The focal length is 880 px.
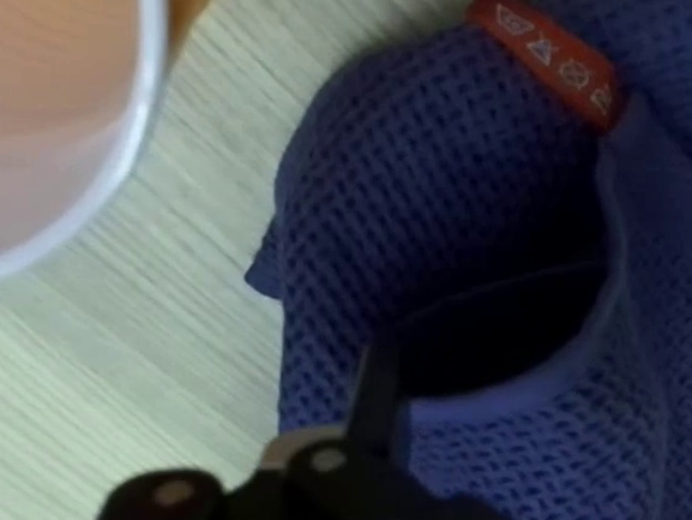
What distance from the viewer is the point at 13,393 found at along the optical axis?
308 millimetres

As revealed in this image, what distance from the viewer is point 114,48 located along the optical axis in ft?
0.596

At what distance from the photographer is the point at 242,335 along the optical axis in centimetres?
27.9

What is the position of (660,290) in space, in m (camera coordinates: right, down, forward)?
(0.077, 0.007, 0.206)

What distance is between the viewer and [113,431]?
1.013 feet

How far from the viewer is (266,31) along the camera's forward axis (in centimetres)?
22.9

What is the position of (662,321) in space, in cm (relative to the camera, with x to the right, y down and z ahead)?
(7.8, 1.5, 20.8)

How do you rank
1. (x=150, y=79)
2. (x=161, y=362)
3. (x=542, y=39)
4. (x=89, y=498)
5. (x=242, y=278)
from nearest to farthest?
1. (x=150, y=79)
2. (x=542, y=39)
3. (x=242, y=278)
4. (x=161, y=362)
5. (x=89, y=498)

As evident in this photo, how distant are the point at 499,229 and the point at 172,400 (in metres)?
0.139

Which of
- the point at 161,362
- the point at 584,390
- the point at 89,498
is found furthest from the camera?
the point at 89,498

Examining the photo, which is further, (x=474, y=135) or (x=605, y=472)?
(x=474, y=135)

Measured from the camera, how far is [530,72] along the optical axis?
7.44 inches

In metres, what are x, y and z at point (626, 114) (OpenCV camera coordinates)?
(0.062, -0.032, 0.188)

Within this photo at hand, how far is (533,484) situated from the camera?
0.175 m

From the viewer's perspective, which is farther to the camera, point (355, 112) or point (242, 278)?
point (242, 278)

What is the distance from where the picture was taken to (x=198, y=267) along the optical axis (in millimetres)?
269

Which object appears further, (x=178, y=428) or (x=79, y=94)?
(x=178, y=428)

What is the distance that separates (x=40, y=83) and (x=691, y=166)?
140mm

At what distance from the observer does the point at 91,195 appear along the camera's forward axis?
119mm

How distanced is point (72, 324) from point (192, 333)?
0.124 feet

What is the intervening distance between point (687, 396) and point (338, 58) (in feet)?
0.412

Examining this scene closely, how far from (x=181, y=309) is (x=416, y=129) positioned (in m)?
0.113

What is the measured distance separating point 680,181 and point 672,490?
0.080 metres
